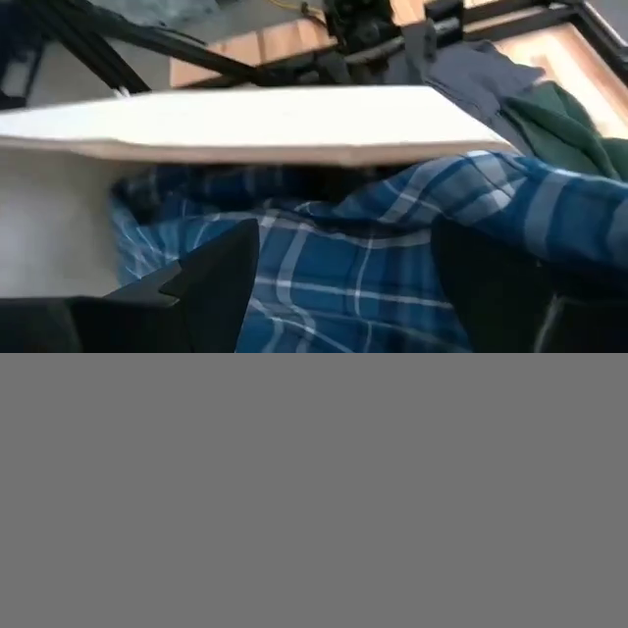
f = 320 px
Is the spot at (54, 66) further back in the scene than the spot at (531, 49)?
Yes.
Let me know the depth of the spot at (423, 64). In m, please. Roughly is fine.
Approximately 0.3 m.
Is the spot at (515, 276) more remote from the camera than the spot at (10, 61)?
No.
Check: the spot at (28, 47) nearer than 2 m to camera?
No.
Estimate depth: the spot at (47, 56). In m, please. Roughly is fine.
Approximately 2.4 m.
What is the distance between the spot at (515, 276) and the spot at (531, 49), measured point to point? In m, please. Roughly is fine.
Approximately 0.6 m.
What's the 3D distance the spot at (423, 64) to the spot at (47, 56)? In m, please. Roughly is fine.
Approximately 3.1 m.
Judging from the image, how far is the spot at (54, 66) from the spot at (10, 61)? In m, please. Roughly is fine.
Approximately 0.4 m.
